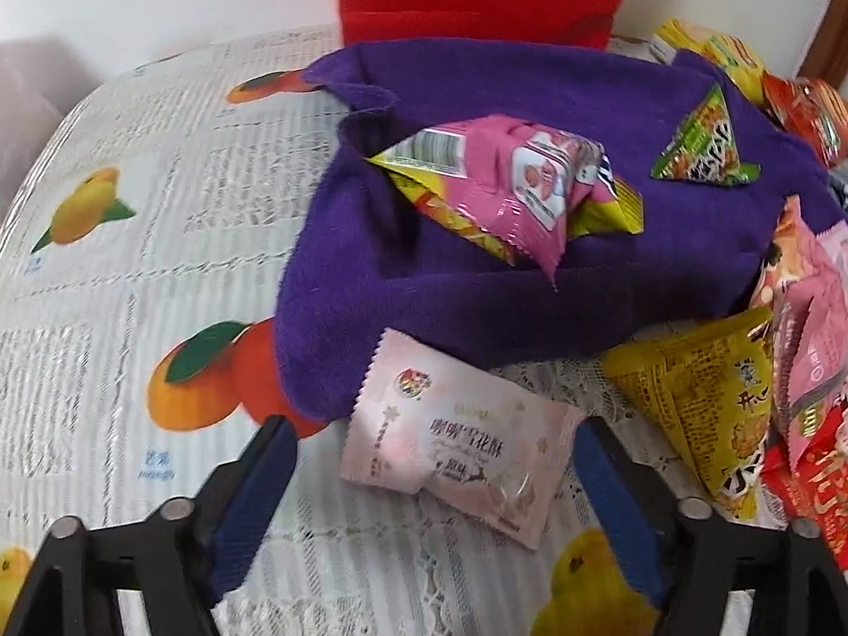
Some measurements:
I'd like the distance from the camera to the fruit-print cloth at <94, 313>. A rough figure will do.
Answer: Roughly 16 centimeters from the viewpoint.
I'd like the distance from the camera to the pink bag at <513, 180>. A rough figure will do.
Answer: Roughly 14 centimeters from the viewpoint.
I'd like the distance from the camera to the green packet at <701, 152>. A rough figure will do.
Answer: Roughly 21 centimeters from the viewpoint.
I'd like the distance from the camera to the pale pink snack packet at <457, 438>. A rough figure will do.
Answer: Roughly 13 centimeters from the viewpoint.
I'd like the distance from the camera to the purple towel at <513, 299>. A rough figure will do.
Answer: Roughly 14 centimeters from the viewpoint.
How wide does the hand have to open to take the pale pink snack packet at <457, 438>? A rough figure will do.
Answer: Roughly 4 centimeters.
